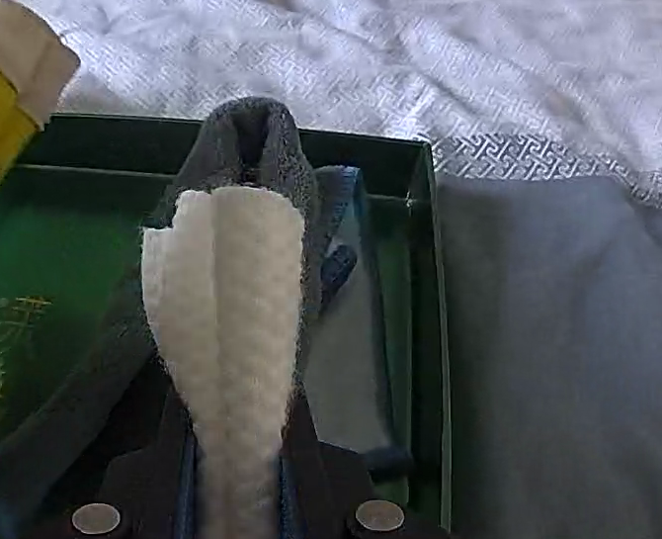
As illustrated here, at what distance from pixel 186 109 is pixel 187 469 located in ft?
0.750

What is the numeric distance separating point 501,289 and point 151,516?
185 mm

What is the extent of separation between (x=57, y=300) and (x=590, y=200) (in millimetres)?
245

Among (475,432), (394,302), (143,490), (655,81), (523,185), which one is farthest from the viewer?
(655,81)

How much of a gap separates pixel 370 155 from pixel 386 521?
18.6 cm

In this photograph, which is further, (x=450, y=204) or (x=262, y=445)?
(x=450, y=204)

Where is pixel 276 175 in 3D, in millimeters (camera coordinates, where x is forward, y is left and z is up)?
(156, 14, 24)

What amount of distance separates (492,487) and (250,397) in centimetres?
11.9

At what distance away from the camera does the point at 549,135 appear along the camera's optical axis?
1.004ft

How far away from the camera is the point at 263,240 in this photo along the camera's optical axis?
104 millimetres

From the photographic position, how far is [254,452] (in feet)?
0.325

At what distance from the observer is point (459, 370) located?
0.687 ft

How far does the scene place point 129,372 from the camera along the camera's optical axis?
0.486 ft

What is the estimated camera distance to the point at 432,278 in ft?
0.700

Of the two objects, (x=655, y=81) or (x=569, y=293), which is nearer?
(x=569, y=293)

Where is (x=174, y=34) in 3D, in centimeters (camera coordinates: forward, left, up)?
(33.1, 8.8, 13.7)

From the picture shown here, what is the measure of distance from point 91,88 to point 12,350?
15.5cm

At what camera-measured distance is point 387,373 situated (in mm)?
205

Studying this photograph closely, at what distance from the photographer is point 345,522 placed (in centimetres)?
8.1

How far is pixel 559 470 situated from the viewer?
0.644 ft

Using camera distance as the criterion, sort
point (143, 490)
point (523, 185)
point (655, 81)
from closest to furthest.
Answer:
point (143, 490), point (523, 185), point (655, 81)

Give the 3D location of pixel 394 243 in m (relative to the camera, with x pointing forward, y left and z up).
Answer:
(0.247, -0.026, 0.010)
